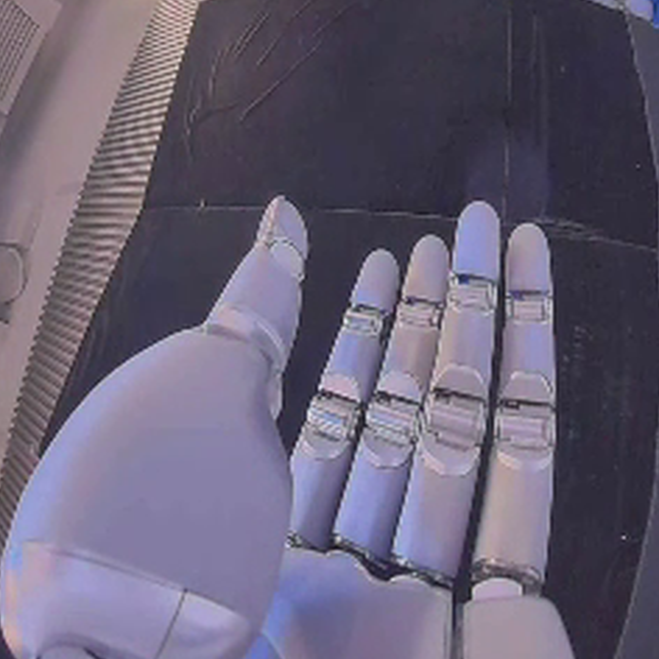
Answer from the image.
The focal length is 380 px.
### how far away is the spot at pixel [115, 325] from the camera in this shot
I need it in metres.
About 1.017 metres.

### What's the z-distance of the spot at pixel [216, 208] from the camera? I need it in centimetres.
About 97.6 centimetres.

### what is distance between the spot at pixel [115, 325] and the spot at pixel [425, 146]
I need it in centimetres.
About 94.0 centimetres.

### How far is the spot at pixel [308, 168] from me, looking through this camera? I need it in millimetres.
About 885 millimetres.

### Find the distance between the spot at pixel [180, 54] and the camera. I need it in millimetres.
About 1272 millimetres.

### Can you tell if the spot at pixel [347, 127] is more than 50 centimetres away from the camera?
Yes.

